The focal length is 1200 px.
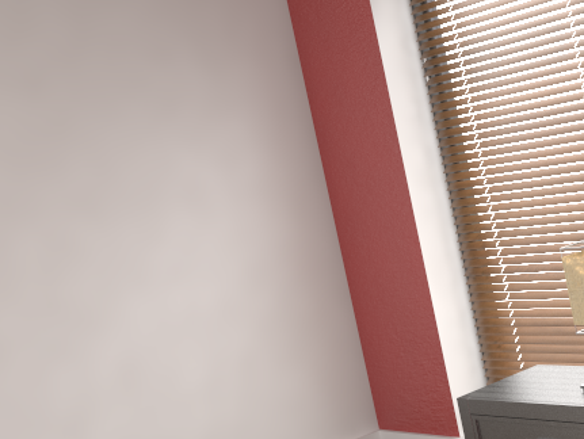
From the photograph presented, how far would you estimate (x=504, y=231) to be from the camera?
4.68 m

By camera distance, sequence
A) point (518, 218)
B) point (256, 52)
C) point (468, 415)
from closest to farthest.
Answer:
point (468, 415) → point (518, 218) → point (256, 52)

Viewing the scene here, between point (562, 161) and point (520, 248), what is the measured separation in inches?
16.5

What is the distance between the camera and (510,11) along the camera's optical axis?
14.5 ft

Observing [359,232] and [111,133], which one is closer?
[111,133]

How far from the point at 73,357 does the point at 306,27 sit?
1.69 m

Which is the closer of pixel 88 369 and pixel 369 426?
pixel 88 369

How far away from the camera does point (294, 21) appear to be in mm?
5102

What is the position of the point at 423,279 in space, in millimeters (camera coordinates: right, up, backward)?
(520, -242, -4810)

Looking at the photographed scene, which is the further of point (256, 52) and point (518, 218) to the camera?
point (256, 52)

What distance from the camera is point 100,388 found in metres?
4.45

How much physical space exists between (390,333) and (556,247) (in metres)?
0.87

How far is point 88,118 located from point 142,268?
61 cm

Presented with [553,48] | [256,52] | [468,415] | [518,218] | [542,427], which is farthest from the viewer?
[256,52]

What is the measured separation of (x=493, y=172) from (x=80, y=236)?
158 cm

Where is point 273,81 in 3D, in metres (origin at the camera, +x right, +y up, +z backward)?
(-0.08, 0.57, -5.04)

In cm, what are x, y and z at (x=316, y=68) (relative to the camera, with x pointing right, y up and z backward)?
(10, 62, -505)

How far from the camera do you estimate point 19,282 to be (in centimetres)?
430

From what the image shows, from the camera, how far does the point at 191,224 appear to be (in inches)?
187

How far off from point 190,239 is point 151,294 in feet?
0.93

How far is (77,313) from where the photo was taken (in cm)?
442

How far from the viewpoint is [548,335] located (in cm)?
458

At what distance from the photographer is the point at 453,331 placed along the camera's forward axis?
4851 millimetres
